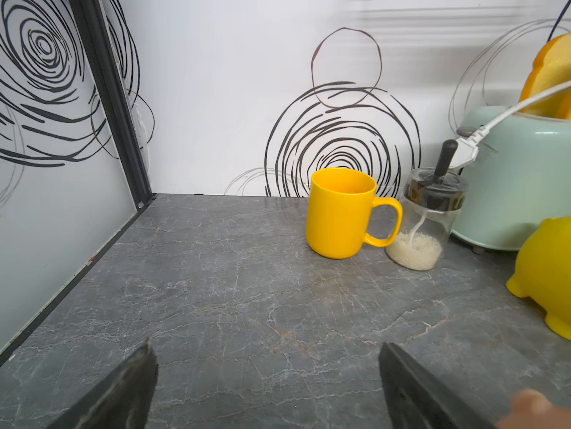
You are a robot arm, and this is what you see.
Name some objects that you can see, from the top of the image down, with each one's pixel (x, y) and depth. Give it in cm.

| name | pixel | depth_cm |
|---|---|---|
| yellow mug | [342, 201] | 27.9 |
| glass sugar jar | [431, 203] | 27.0 |

